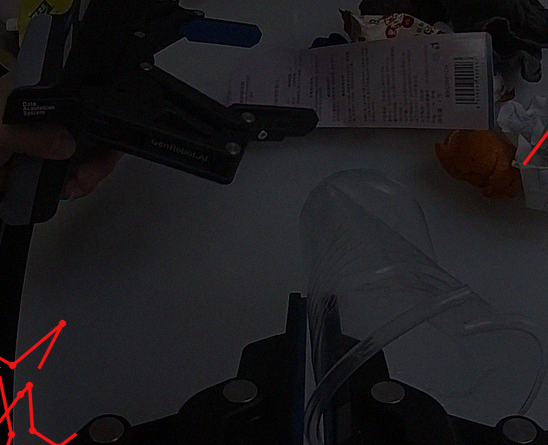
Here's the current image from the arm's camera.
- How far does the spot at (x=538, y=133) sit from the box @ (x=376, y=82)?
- Between the box @ (x=376, y=82) and the spot at (x=538, y=133), the distance is 4.0 inches.
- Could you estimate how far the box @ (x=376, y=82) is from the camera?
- From the look of it, the box @ (x=376, y=82) is 9.3 inches from the camera.
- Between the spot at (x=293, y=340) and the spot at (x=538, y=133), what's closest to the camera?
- Checking the spot at (x=293, y=340) against the spot at (x=538, y=133), the one with less depth is the spot at (x=293, y=340).
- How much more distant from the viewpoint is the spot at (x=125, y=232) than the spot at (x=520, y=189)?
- The spot at (x=125, y=232) is more remote from the camera than the spot at (x=520, y=189) by 6.7 inches.
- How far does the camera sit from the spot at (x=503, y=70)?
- Relative to the camera, the spot at (x=503, y=70) sits at a depth of 8.1 inches.
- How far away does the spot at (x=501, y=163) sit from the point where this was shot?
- The spot at (x=501, y=163) sits 7.1 inches from the camera.
